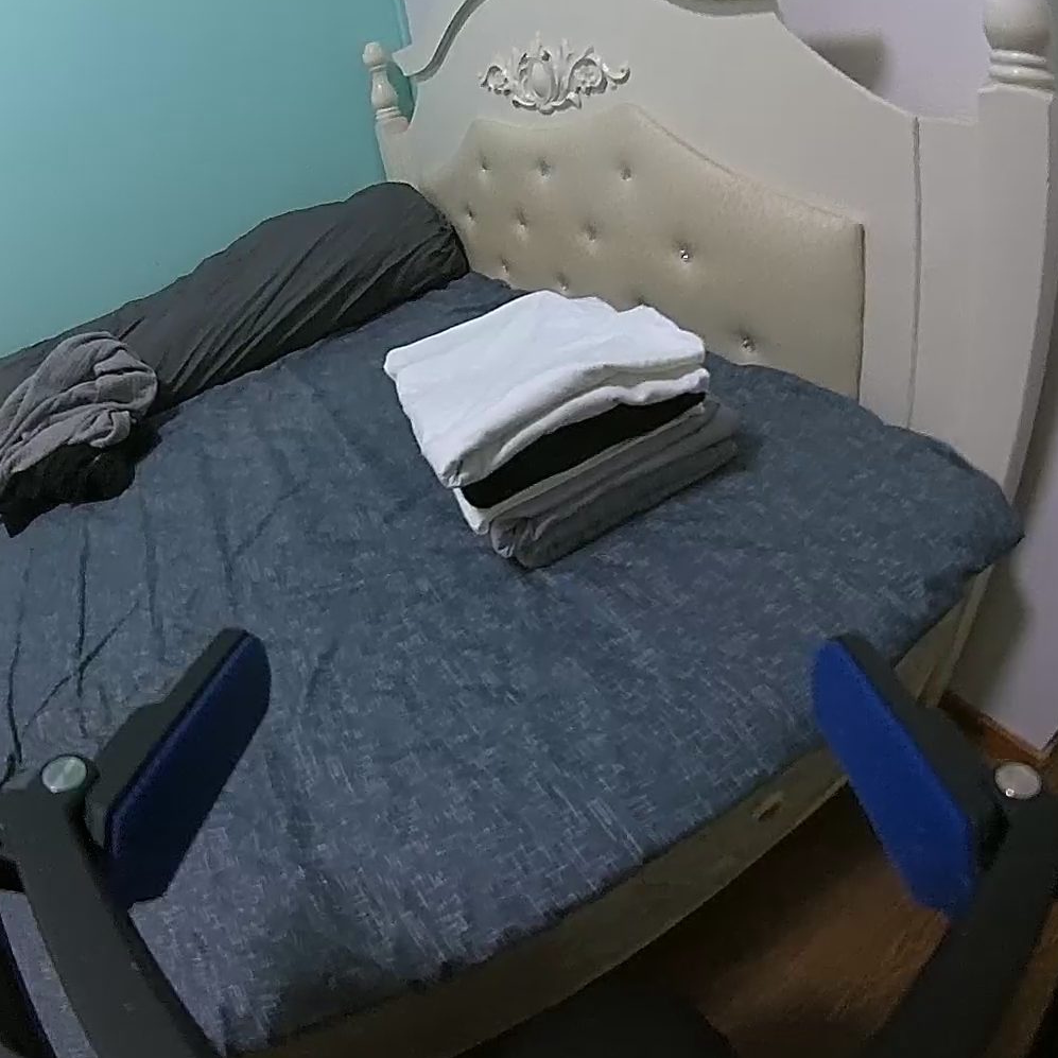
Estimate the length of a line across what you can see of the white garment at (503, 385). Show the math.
True size ≈ 25.4 cm
Opposite edges: (410, 423), (670, 320)
Size in the image = √((670 − 410)² + (423 − 320)²) = 280 px
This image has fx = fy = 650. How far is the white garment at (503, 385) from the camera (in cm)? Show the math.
Distance from the camera = focal length × true size ÷ size in the image = 650 × 25.4 ÷ 280 = 59.0 cm
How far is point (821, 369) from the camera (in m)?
0.690
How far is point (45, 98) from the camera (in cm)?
97.9
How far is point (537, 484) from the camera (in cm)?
56.1
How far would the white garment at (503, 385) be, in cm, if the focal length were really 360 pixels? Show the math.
Distance from the camera = focal length × true size ÷ size in the image = 360 × 25.4 ÷ 280 = 32.7 cm
